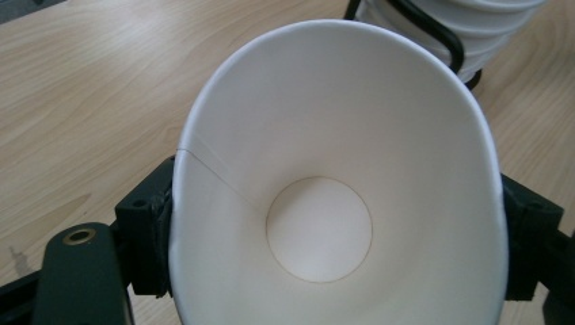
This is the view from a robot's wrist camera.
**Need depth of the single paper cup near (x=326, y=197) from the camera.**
Depth: 15.0 centimetres.

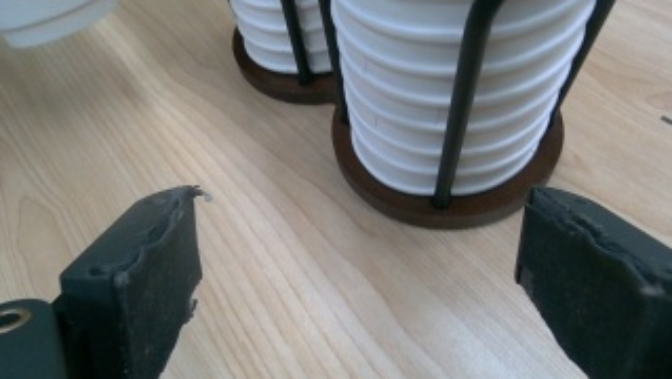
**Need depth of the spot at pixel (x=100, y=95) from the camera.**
Depth: 28.4 centimetres.

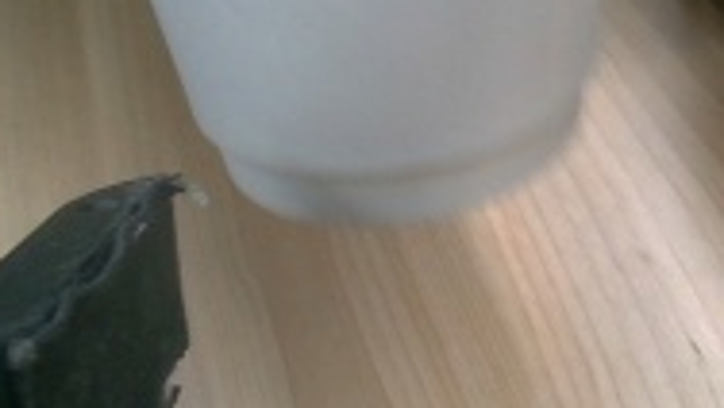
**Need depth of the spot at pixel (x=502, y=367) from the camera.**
Depth: 19.4 centimetres.

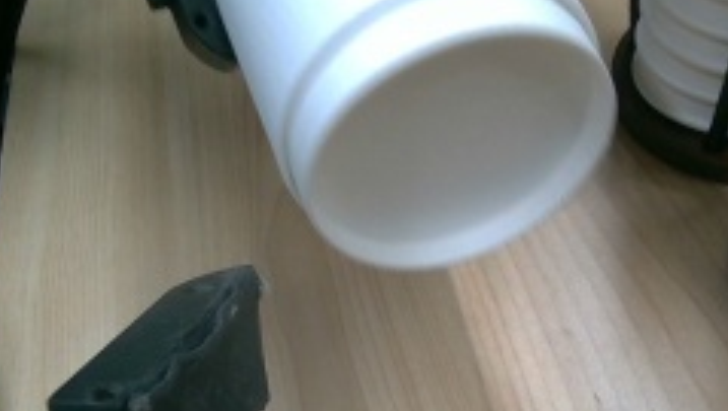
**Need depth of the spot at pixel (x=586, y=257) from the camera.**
Depth: 22.8 centimetres.

